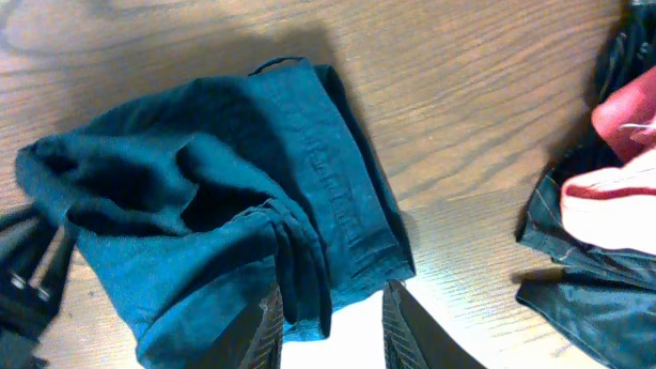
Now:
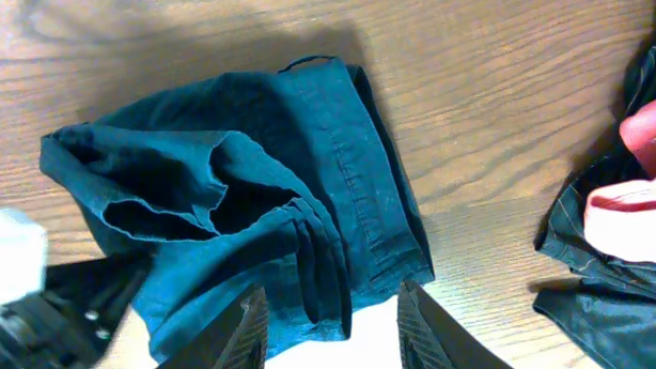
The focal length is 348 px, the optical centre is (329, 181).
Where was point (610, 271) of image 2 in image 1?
[590, 259]
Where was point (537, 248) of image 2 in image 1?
[518, 240]
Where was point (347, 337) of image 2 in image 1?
[326, 336]
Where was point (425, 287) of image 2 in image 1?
[407, 283]
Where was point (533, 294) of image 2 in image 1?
[516, 285]
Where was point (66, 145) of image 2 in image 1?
[43, 157]
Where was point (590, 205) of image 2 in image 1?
[565, 195]
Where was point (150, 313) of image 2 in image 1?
[135, 320]
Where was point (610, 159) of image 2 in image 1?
[584, 148]
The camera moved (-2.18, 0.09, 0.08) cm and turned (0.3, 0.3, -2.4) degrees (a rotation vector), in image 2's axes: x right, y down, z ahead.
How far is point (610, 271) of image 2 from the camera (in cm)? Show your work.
Same point in image 1: (590, 259)
Lens distortion: small
Corrected for the turn = (590, 259) rotated by (-0.3, -0.3, 2.4) degrees = (584, 271)
Disparity in x = 584 − 610 = -26 px
Pixels from centre = 584 − 329 = 255 px
Depth = (focal length × move right − pixels from centre × move ahead) ÷ disparity = (348 × (-2.18) − 255 × 0.08) ÷ (-26) = (-758.64 − 20.4) ÷ (-26) = -779.04 ÷ (-26) = 30.0 cm
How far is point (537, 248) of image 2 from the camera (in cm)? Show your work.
Same point in image 1: (518, 240)
Lens distortion: small
Corrected for the turn = (518, 240) rotated by (-0.3, -0.3, 2.4) degrees = (513, 250)
Disparity in x = 513 − 537 = -24 px
Pixels from centre = 513 − 329 = 184 px
Depth = (focal length × move right − pixels from centre × move ahead) ÷ disparity = (348 × (-2.18) − 184 × 0.08) ÷ (-24) = (-758.64 − 14.72) ÷ (-24) = -773.36 ÷ (-24) = 32.2 cm
